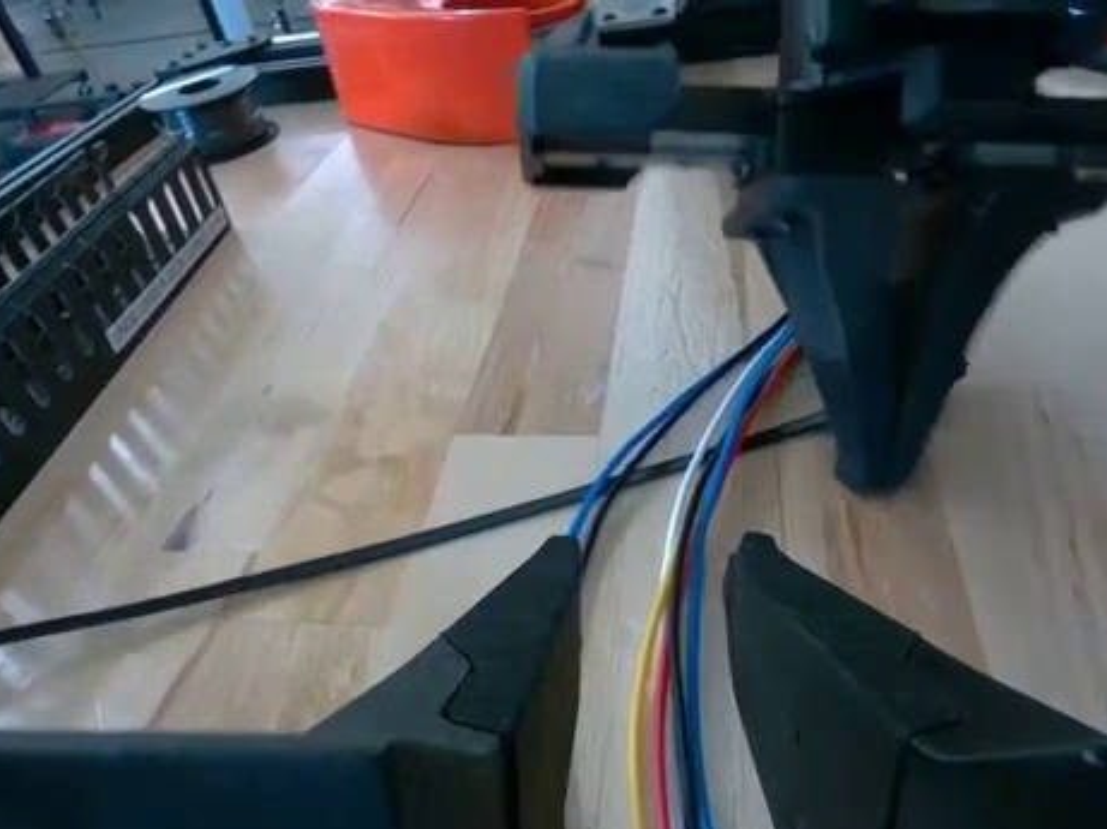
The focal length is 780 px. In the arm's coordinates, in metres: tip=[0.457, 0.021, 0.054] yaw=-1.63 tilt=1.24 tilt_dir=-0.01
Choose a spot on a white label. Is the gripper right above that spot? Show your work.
White label: at (123, 332)
Where the gripper would land: (670, 789)
Gap right in the image ~ -0.190 m
Gap up in the image ~ 0.181 m
Image right, in the arm's axes = (cos(yaw), sin(yaw)) = (cos(-1.63), sin(-1.63)) = (-0.059, -0.998)
Image up, in the arm's axes = (-sin(yaw), cos(yaw)) = (0.998, -0.059)
Move = gap right * image right + gap up * image up = -0.190 * (-0.059, -0.998) + 0.181 * (0.998, -0.059) = (0.192, 0.179) m
Target = tip + move = (0.457, 0.021) + (0.192, 0.179) = (0.649, 0.200) m
Length of the move = sqrt(0.192**2 + 0.179**2) = 0.262 m
Lined up (within 0.02 m)? 0.262 >= 0.02, so no
